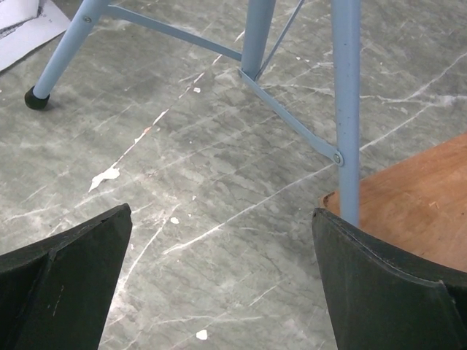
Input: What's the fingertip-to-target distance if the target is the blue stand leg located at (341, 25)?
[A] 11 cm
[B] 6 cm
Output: [A]
